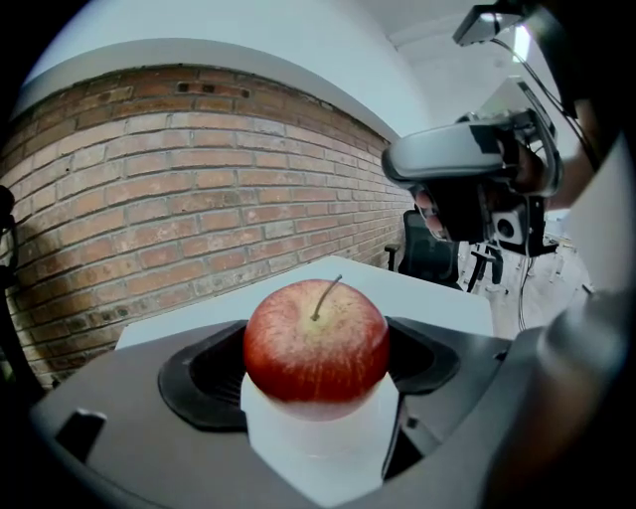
### Which lies at the greater depth: the surface at (275, 351) or the surface at (308, 160)?
The surface at (308, 160)

### i need the depth for the surface at (324, 363)
2.4 inches

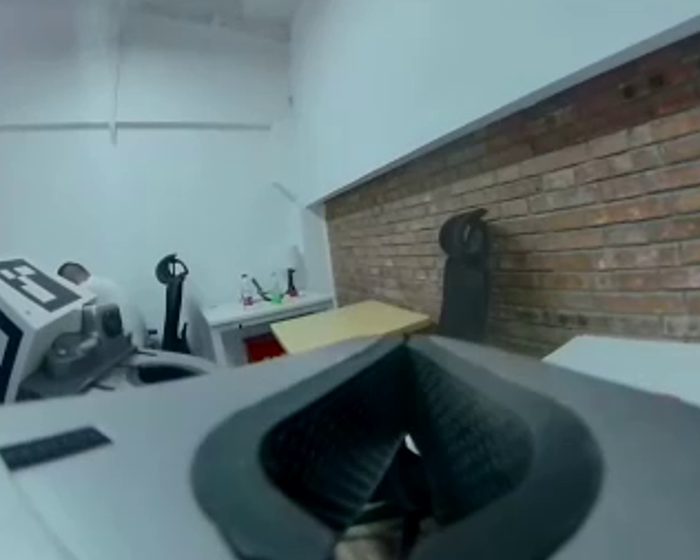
### Which lies at the greater depth: the surface at (142, 182) or the surface at (477, 147)?
The surface at (142, 182)

### i need the depth for the surface at (348, 23)
56.1 inches

